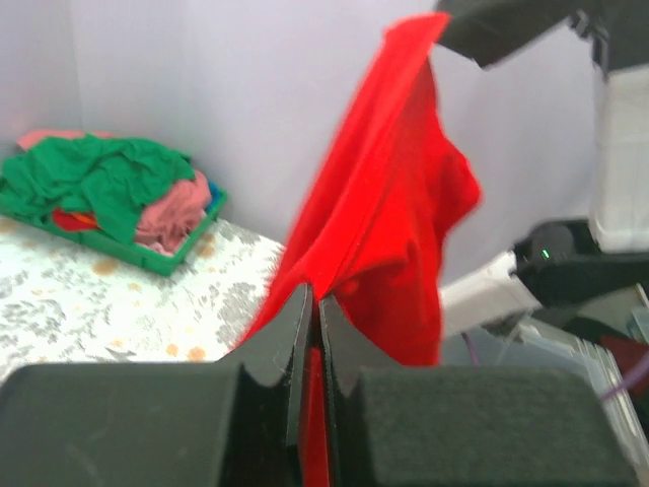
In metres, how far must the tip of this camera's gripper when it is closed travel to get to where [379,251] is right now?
0.030

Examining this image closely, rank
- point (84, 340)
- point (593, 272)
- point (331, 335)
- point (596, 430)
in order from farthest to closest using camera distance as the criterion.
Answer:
1. point (84, 340)
2. point (593, 272)
3. point (331, 335)
4. point (596, 430)

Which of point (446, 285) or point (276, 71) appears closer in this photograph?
point (276, 71)

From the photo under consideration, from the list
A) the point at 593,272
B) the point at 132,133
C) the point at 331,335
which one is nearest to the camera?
the point at 331,335

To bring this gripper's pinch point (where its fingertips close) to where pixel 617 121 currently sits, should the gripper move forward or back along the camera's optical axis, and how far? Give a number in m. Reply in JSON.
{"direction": "forward", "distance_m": 0.192}

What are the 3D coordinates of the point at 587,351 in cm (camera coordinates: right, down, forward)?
(63.7, 24.5, 92.3)

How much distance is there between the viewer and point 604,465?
0.096 feet

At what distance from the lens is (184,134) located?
2.756 feet

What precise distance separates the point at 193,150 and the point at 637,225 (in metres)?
0.771

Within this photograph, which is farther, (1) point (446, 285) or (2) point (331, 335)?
(1) point (446, 285)

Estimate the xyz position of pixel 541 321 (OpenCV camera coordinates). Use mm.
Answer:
(552, 181, 969)

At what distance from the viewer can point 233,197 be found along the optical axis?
896 millimetres

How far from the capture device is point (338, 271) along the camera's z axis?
13.3 centimetres

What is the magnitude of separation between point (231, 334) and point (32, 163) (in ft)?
1.468

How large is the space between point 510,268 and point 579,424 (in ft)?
1.577

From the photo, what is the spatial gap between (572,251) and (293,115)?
0.530 meters

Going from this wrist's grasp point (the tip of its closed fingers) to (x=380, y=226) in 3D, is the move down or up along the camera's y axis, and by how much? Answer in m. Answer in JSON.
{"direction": "up", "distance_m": 0.026}

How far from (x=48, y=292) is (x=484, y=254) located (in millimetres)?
816

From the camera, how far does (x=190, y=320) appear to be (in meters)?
0.676

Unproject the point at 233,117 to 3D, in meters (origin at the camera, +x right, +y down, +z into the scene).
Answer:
(-0.165, -0.259, 0.792)

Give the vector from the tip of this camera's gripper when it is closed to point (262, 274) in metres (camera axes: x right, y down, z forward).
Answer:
(-0.108, 0.037, 0.653)

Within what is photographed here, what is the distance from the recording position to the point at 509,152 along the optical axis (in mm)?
704

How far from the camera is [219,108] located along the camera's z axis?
0.788 meters

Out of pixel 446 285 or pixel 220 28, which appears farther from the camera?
pixel 446 285

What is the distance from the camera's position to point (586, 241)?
425 millimetres

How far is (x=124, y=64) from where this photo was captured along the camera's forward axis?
787 millimetres

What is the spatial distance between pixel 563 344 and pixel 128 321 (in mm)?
928
